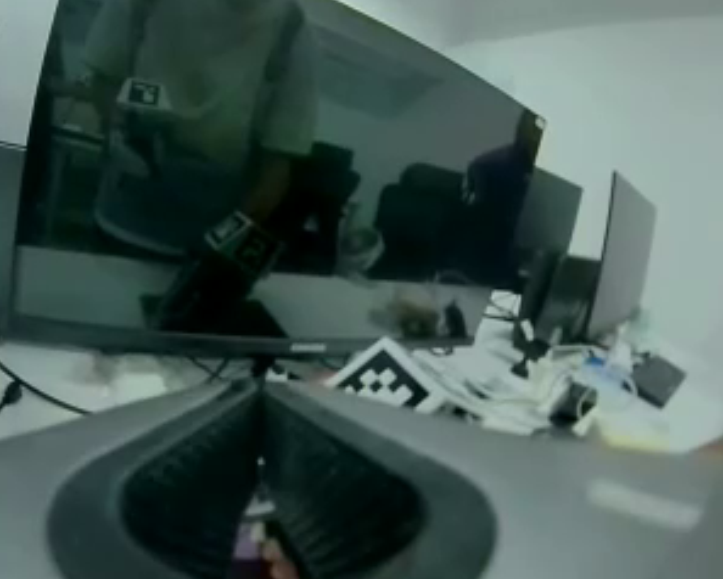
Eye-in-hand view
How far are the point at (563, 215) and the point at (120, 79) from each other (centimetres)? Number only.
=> 136.7
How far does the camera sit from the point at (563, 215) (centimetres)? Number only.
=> 124.8
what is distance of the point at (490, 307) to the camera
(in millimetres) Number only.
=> 1131
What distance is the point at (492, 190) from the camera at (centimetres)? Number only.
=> 50.9
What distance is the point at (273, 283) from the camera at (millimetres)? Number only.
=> 364
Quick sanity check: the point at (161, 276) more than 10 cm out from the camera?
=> yes
